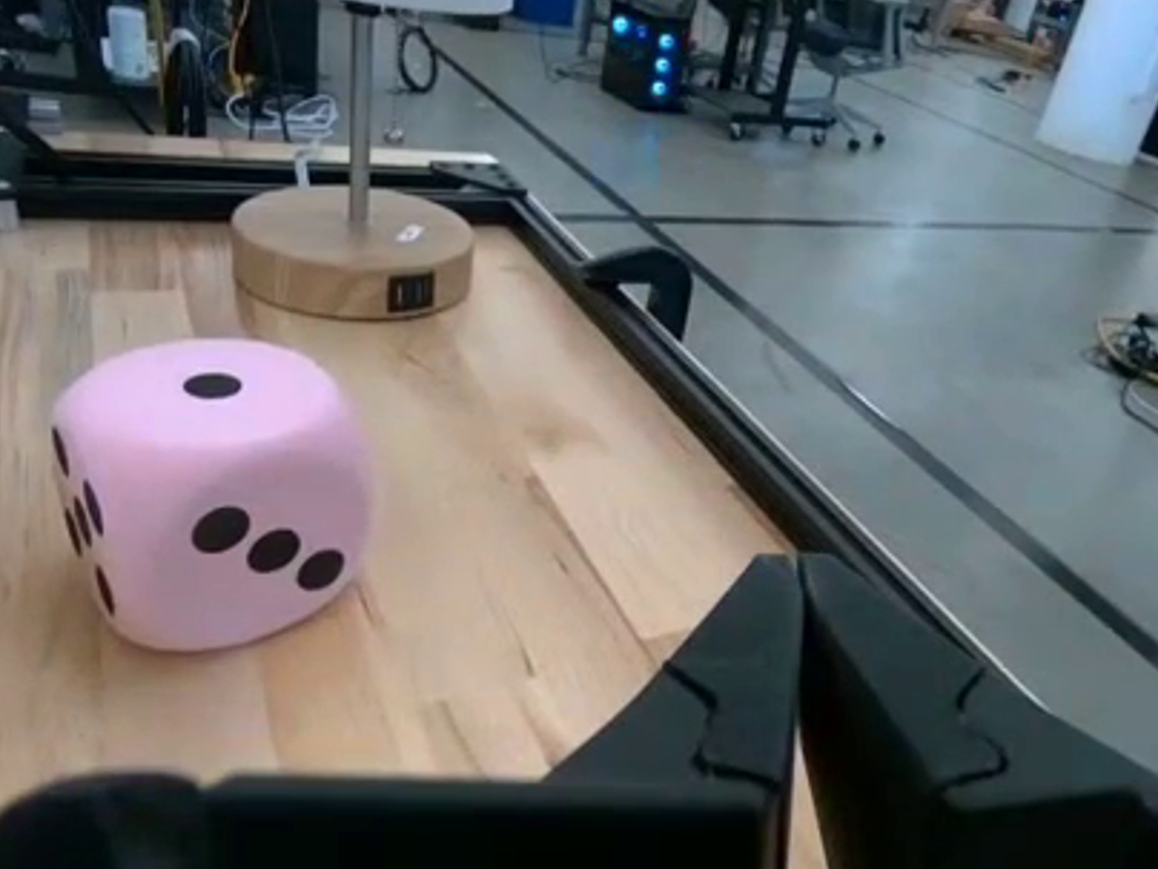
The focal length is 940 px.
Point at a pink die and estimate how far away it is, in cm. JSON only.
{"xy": [210, 451], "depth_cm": 27.2}
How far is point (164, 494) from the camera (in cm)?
26.4
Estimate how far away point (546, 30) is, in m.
5.710
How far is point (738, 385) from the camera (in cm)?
239.7
